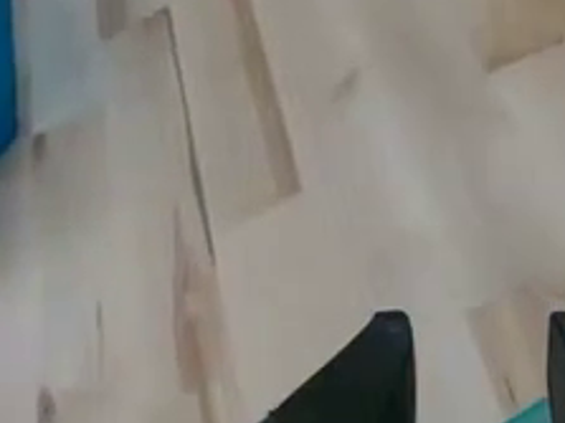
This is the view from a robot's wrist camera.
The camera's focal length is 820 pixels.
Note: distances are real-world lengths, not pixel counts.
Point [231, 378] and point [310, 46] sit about 15.6 cm from each other.
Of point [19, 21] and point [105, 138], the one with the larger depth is point [19, 21].
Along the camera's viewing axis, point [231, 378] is 31.1 cm out.
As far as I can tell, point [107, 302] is 35.9 cm from the camera.
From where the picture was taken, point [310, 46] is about 37.9 cm away.
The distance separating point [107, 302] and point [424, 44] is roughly 17.3 cm.
